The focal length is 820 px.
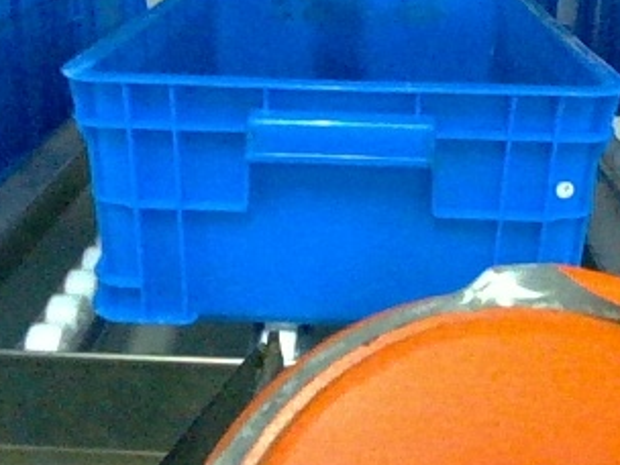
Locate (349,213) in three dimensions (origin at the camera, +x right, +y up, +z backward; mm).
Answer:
(23, 11, -475)

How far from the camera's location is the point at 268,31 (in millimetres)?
842

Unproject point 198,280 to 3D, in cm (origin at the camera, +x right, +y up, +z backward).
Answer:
(-6.7, -2.9, -50.3)

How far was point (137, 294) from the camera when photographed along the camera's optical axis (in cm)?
51.0

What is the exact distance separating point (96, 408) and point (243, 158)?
16.5cm

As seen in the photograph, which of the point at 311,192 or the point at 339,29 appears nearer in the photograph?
the point at 311,192

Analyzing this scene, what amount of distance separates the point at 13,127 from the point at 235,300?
0.362 metres

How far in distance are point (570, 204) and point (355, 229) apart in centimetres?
12.5

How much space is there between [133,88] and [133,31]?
0.128 m

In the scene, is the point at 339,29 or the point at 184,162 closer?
the point at 184,162

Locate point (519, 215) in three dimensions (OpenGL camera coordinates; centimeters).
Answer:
(12.0, 1.0, -46.8)

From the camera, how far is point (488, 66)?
0.841 meters

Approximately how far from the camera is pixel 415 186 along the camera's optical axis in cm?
46.5

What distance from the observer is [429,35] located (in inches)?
32.81

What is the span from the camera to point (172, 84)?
1.454 feet

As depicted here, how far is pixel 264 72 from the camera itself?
861 mm

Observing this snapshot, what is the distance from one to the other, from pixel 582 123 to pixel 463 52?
0.410 meters

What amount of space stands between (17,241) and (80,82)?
0.811 ft

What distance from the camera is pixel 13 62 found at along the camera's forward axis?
754 millimetres

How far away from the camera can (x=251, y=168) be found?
1.529 ft
